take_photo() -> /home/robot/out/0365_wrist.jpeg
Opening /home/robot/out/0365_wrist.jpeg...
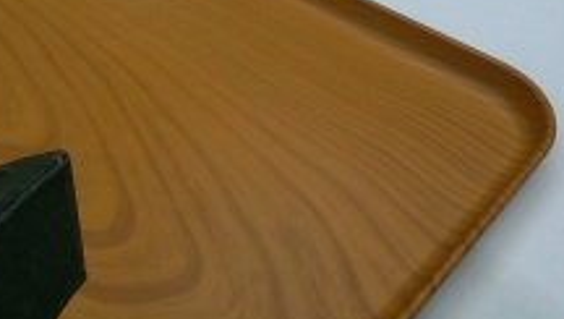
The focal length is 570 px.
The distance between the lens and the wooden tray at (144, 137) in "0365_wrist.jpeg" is 21.8 cm.
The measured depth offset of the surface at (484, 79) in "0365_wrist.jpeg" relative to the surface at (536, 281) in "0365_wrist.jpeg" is 5.7 cm.
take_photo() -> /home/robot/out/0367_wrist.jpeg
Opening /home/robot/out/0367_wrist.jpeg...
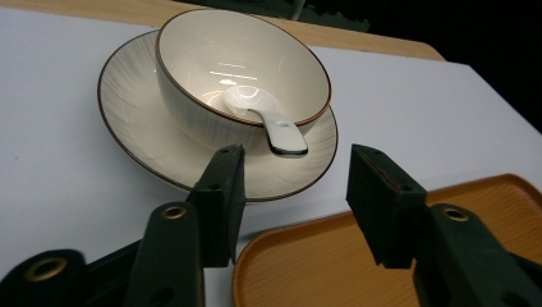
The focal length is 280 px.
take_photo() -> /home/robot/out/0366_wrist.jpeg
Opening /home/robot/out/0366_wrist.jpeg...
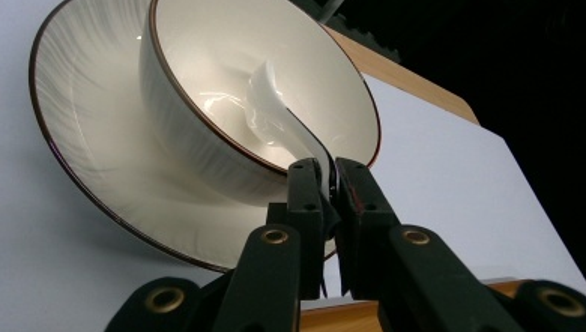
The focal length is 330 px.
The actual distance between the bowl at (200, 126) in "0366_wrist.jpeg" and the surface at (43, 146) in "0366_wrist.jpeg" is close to 9.1 cm.
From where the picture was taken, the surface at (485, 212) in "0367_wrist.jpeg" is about 24.2 cm away.
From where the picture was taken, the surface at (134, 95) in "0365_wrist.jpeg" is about 23.3 cm away.
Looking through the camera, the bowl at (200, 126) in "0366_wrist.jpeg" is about 10.8 cm away.
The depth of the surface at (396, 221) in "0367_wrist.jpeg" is 7.6 cm.
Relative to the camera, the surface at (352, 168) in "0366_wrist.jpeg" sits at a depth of 10.7 cm.
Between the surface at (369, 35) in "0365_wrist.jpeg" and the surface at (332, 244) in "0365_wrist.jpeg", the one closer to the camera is the surface at (332, 244) in "0365_wrist.jpeg".
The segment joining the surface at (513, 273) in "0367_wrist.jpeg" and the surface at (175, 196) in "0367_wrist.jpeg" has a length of 18.1 cm.
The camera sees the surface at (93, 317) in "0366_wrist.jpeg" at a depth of 13.0 cm.
